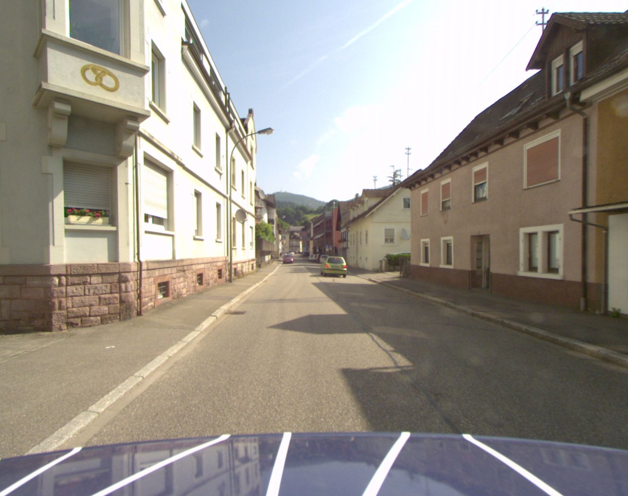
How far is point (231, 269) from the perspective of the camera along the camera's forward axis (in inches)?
696

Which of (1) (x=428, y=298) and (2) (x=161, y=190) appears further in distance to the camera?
(1) (x=428, y=298)

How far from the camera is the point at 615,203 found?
28.0ft

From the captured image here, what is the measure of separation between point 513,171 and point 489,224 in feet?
6.96

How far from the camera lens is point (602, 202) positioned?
8844 mm

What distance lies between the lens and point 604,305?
28.4ft

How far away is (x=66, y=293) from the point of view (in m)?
6.57

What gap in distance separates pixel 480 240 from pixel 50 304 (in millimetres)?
14378

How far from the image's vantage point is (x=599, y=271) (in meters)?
8.87

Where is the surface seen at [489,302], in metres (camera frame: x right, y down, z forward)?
(5.75, 1.83, 12.05)

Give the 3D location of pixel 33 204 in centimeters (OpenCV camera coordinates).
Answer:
(-543, -84, 638)

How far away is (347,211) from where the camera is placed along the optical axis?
167 ft

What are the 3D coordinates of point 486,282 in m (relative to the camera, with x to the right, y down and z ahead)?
(6.80, 1.41, 14.53)

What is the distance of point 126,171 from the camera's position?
754 centimetres

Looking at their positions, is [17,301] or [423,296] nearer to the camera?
[17,301]

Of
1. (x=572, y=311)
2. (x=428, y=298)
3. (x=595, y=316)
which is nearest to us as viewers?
(x=595, y=316)

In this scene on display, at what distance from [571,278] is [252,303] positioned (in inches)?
361

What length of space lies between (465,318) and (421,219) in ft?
34.3

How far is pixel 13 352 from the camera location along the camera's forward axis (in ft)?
18.4

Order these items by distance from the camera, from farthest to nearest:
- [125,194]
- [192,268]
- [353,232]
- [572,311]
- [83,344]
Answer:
[353,232]
[192,268]
[572,311]
[125,194]
[83,344]

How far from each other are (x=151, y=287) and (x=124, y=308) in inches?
51.9

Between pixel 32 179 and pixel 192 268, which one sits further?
pixel 192 268

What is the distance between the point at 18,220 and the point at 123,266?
207cm
